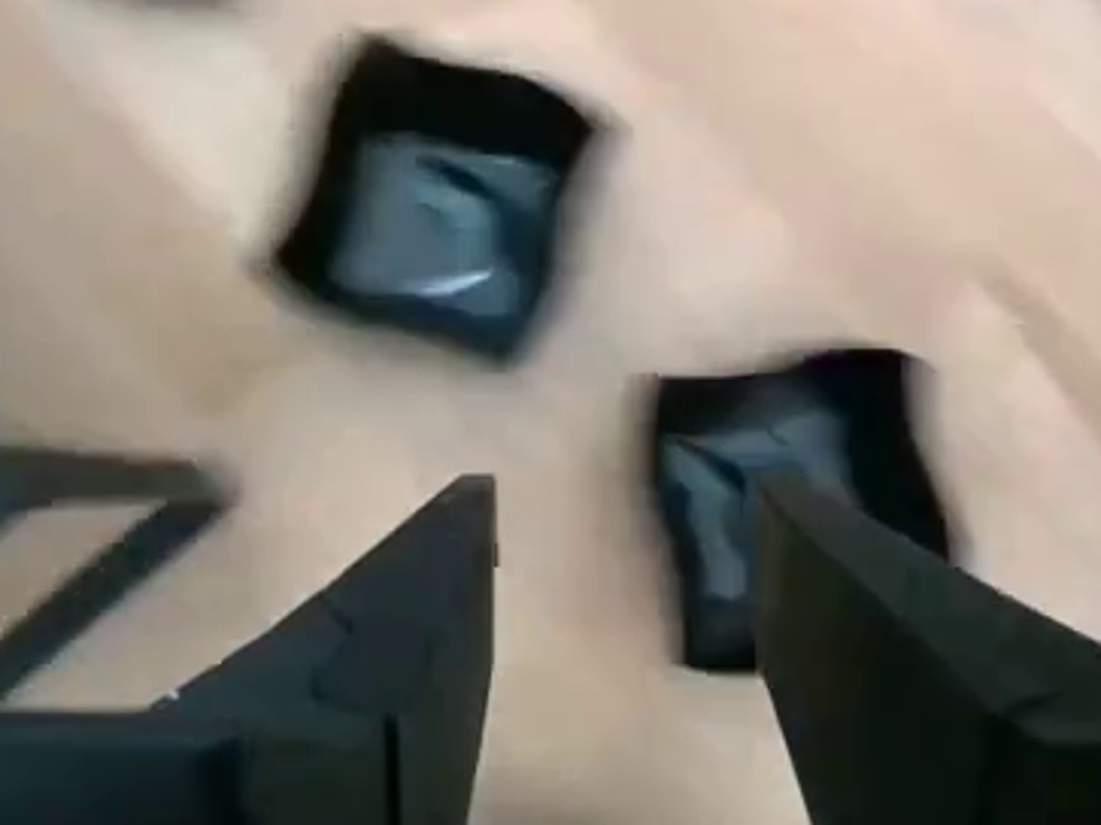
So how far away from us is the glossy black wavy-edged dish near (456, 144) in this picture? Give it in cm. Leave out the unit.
32.0
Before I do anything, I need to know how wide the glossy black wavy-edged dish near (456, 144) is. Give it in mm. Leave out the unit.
82
